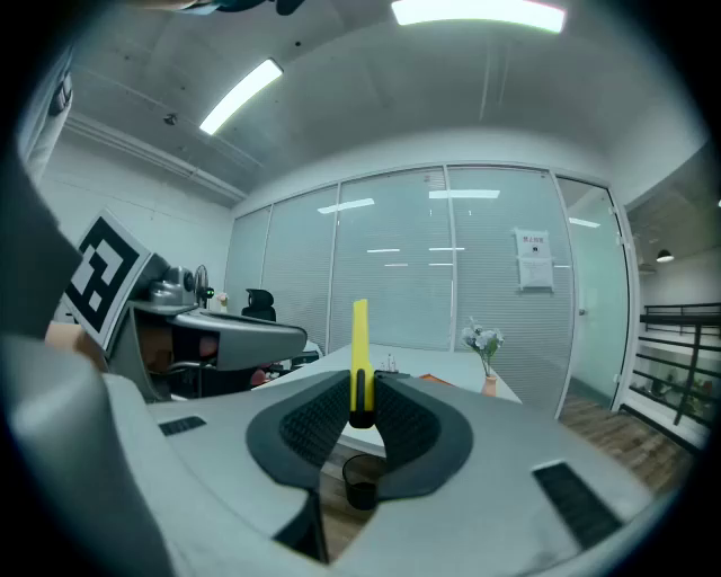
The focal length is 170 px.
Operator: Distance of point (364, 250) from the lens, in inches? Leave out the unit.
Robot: 60.8
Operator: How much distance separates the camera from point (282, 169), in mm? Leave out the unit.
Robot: 2199
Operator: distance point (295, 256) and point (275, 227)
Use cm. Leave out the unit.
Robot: 63.8
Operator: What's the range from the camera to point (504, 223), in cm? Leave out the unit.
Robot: 110.3
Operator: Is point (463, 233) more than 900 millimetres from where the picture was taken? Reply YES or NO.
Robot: YES.
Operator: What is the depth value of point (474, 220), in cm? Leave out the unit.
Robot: 120.0
